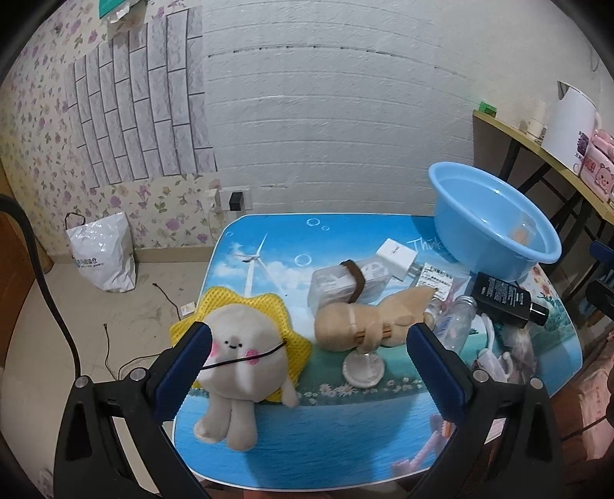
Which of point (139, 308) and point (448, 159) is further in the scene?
point (139, 308)

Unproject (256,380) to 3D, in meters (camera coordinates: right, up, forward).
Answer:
(-0.037, -0.089, 0.149)

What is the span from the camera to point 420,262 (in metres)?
0.297

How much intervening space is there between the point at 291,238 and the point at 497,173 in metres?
0.981

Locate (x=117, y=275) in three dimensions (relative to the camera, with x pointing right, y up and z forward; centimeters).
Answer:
(-86.5, -8.5, 80.8)

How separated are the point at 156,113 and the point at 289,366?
80.8 cm

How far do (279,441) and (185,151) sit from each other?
812 millimetres

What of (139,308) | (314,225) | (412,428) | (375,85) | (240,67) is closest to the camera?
(412,428)

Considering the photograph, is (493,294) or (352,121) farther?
(352,121)

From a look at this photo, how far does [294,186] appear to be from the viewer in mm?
788

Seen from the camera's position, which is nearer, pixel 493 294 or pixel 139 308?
pixel 493 294

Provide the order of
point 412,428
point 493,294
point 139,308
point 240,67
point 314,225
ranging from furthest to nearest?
point 139,308 > point 240,67 > point 314,225 > point 493,294 > point 412,428

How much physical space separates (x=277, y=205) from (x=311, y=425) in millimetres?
763

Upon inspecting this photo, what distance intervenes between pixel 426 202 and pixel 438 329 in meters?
0.795

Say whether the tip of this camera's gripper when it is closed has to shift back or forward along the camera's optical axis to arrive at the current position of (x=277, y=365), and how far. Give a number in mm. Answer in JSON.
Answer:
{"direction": "forward", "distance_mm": 31}

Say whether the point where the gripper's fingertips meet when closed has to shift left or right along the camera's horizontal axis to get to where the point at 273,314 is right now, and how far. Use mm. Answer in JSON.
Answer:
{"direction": "left", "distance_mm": 29}

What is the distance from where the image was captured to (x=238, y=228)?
343 mm

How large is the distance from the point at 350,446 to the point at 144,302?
40.47 inches

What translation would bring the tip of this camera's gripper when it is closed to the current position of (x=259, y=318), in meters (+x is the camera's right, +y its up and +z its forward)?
(-0.037, -0.014, 0.046)

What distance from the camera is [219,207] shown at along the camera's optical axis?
80.9cm

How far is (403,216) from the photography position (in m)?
0.374

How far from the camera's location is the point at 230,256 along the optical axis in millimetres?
301

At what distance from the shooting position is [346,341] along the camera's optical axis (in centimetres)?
18.5

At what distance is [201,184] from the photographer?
0.752 metres

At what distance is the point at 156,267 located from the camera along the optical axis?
97.3cm

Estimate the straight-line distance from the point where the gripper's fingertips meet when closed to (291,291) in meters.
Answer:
0.133

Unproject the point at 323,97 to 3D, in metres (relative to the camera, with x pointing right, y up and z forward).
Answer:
(0.044, 0.462, 0.572)
